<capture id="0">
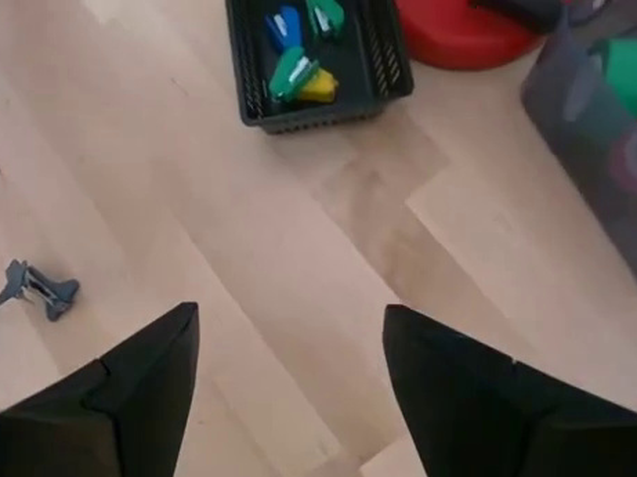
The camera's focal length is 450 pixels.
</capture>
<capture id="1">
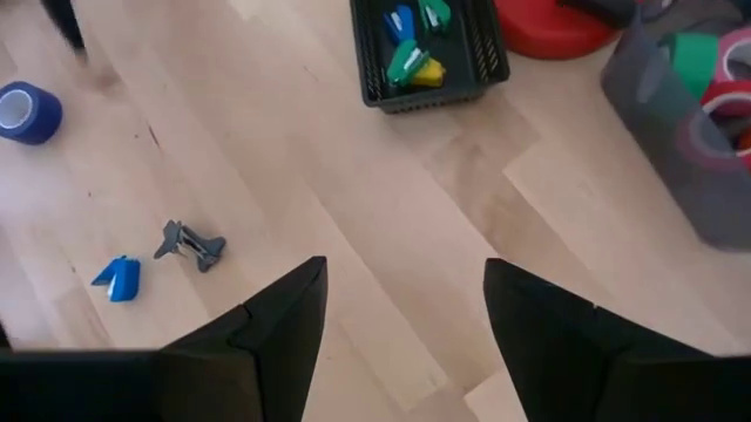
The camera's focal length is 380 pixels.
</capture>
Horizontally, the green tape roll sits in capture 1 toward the right.
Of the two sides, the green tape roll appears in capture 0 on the right.
